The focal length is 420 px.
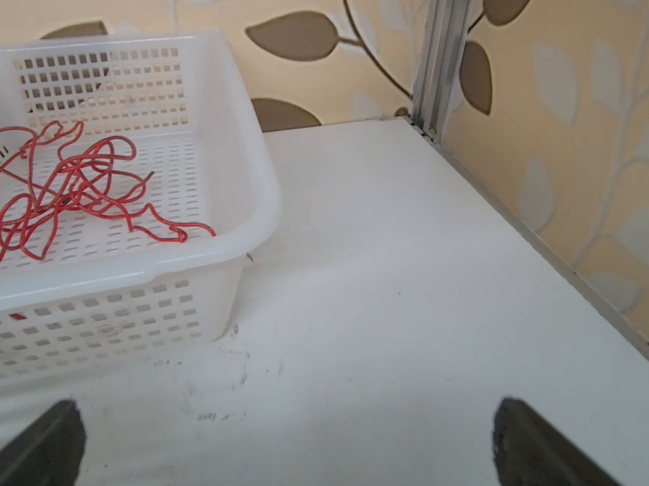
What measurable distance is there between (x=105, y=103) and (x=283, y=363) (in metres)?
0.328

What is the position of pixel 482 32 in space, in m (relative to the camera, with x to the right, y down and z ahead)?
(0.175, -0.223, 0.460)

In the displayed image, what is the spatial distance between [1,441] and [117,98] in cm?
31.5

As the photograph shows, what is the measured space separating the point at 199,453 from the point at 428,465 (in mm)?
114

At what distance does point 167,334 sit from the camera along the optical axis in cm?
23.3

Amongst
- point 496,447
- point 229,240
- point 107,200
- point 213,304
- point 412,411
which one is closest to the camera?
point 496,447

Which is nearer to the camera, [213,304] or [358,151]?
[213,304]

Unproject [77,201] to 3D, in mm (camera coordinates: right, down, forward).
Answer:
(-216, -35, 343)

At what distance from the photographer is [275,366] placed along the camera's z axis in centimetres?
25.7

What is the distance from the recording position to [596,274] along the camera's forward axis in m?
0.389

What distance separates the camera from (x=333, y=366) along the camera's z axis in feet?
0.854

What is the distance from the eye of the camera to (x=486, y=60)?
0.464 meters

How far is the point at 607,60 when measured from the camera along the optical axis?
33.7 cm

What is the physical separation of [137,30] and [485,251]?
0.393 metres

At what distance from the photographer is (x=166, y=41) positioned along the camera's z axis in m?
0.399

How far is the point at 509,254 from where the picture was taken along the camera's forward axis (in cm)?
34.0

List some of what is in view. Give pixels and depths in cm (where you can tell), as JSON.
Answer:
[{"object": "red cable", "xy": [66, 195]}, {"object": "white basket", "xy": [129, 277], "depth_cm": 15.9}]

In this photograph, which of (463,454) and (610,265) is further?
(610,265)
